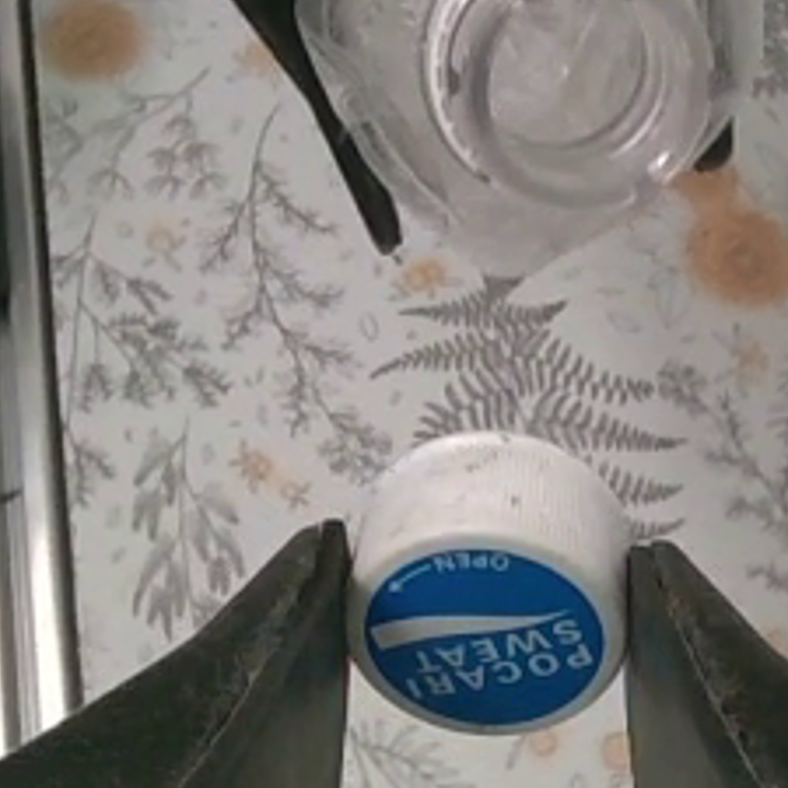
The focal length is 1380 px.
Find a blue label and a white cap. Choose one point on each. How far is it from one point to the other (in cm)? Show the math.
Blue label: pixel (485, 639), depth: about 13.7 cm
White cap: pixel (492, 537), depth: about 13.2 cm
Difference in the image plane: about 1.1 cm
Depth difference = 13.7 - 13.2 = 0.5 cm
Total distance = sqrt(difference in the image plane^2 + depth difference^2) = sqrt(1.1^2 + 0.5^2) = 1.2 cm
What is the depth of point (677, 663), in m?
0.11
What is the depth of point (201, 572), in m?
0.45
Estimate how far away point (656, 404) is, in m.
0.49
